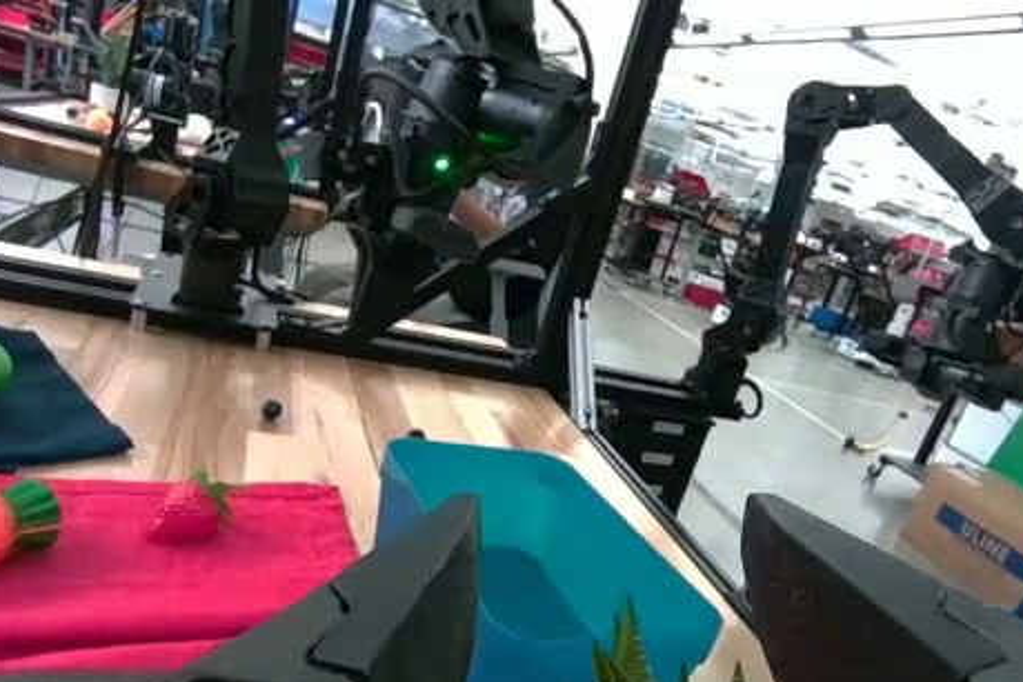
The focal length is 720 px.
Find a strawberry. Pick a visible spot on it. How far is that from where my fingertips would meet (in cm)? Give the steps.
Where the fingertips would meet: at (627, 532), depth ~ 11.0 cm
Strawberry: at (192, 514), depth ~ 38.8 cm
Ahead = object depth - fingertip depth = 38.8 - 11.0 = 27.8 cm
Right of the fingertips ~ -20.9 cm
Down from the fingertips ~ 3.9 cm
Straight-line distance = sqrt(ahead**2 + right**2 + down**2) = sqrt(27.8**2 + (-20.9)**2 + 3.9**2) = 35.0 cm
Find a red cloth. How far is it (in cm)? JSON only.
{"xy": [114, 603], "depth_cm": 32.5}
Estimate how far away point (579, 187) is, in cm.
76.9
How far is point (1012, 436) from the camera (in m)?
3.36
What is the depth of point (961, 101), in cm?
375.6
